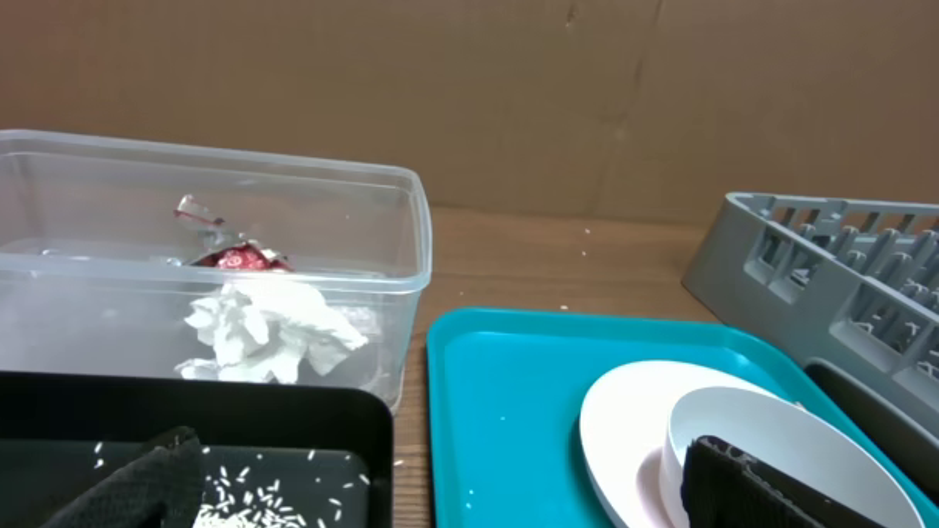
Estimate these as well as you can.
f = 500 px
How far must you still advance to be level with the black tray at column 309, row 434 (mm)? 143 mm in the pointing direction.
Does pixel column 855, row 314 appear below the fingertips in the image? No.
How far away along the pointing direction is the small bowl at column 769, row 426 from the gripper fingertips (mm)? Close to 164 mm.
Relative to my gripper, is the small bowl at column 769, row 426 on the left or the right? My answer: right.
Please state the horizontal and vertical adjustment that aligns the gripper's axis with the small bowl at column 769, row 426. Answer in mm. It's 199 mm to the right and 144 mm down in the gripper's frame.
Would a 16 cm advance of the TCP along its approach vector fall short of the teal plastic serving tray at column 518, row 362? yes
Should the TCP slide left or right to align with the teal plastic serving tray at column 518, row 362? Looks like right.
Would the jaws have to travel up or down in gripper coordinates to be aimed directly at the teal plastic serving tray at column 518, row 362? It's down in the gripper's frame.
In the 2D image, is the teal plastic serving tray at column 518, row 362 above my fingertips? Yes.
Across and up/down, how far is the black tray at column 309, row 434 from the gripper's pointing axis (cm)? The alignment correction needed for the black tray at column 309, row 434 in the gripper's own frame is 7.7 cm to the left and 13.0 cm down.
